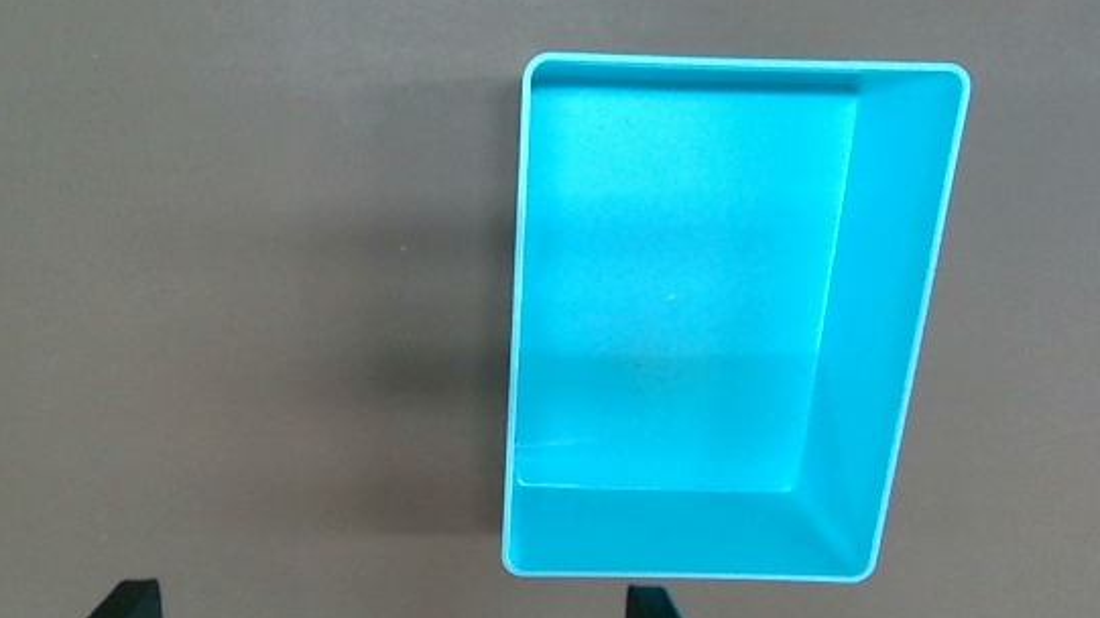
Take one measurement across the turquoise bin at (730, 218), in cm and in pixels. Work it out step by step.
Actual size ≈ 25.6 cm
Edges: (512, 310), (921, 326)
Size in the image = √((921 - 512)² + (326 - 310)²) = 409 px
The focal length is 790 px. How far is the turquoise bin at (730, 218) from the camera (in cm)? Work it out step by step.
Distance = focal length × actual size / size in the image = 790 × 25.6 / 409 = 49.4 cm
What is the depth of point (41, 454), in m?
0.596
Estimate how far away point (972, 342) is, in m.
0.564
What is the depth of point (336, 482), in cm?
60.0
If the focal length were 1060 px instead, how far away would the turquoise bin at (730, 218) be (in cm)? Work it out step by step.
Distance = focal length × actual size / size in the image = 1060 × 25.6 / 409 = 66.3 cm
